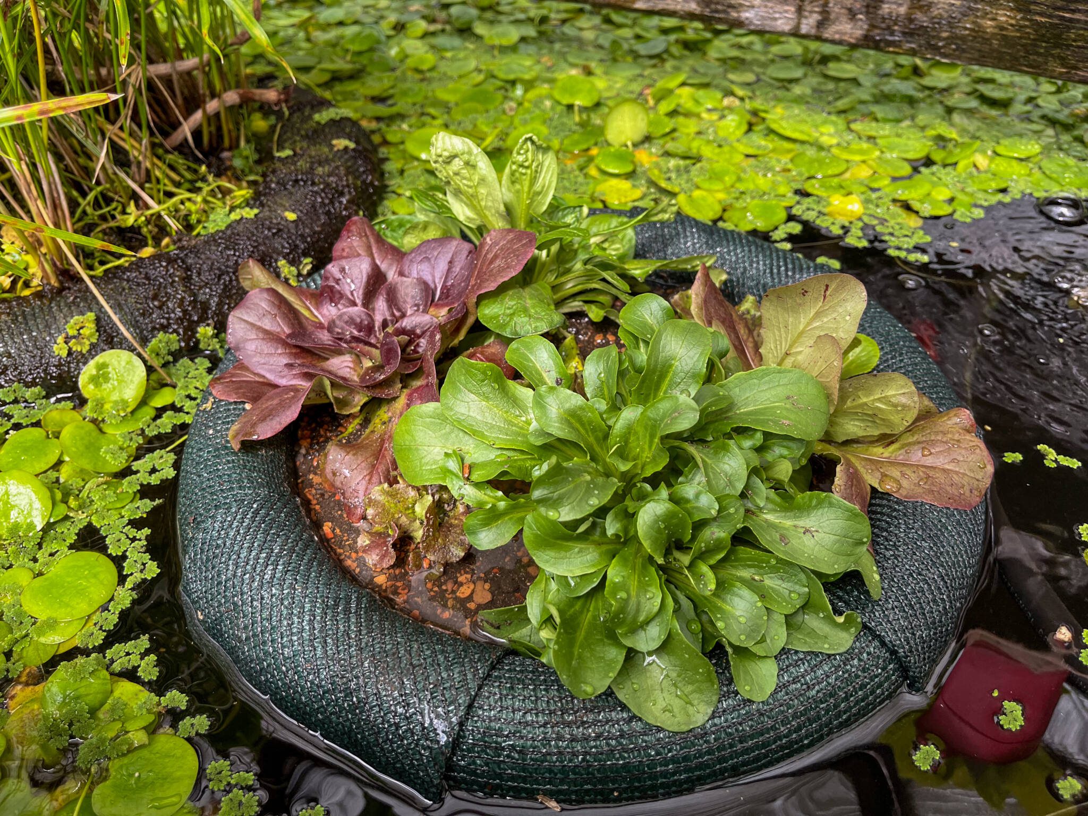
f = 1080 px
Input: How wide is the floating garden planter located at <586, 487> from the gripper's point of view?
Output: 41.1cm.
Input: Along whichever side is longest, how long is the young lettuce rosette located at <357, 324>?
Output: 20.9cm.
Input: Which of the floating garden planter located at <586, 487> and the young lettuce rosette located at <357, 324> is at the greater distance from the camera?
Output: The young lettuce rosette.
